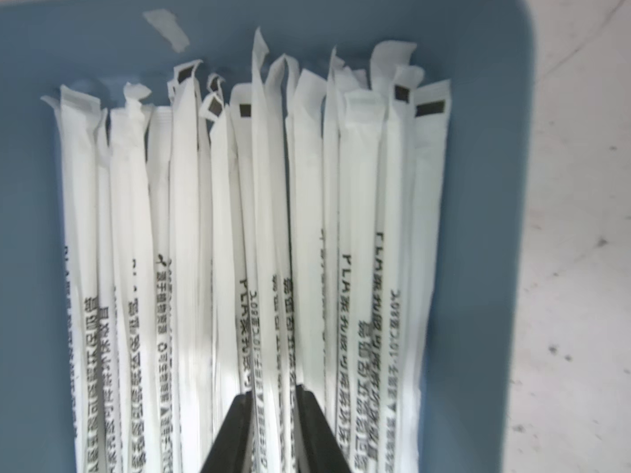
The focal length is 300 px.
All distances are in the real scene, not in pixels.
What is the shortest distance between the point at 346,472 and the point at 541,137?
0.435ft

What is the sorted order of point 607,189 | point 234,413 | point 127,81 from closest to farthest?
point 234,413, point 127,81, point 607,189

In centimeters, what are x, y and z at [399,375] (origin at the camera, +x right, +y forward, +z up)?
(3.5, 13.8, -5.7)

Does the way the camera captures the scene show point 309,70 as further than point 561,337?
No

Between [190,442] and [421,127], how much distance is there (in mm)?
158

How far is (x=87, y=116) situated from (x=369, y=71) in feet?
0.370

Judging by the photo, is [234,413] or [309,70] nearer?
[234,413]

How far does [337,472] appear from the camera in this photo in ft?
0.214

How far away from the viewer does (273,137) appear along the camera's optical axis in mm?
117

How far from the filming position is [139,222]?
11.1 cm

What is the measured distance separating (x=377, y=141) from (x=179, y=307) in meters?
0.102

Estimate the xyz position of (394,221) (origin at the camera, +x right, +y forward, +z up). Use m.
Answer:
(0.029, 0.122, 0.005)

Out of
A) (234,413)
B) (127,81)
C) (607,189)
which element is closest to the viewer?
(234,413)

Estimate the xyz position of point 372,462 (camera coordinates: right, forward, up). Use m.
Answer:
(0.025, 0.141, -0.097)

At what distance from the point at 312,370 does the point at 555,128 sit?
0.431ft

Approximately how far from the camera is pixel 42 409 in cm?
12.0

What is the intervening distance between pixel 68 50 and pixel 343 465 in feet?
0.534

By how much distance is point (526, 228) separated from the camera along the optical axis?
134 millimetres

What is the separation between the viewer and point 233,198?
118 mm

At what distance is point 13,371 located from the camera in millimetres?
109

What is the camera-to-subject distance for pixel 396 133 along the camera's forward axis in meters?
0.118

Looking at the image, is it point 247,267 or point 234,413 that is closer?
point 234,413

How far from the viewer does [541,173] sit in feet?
0.436
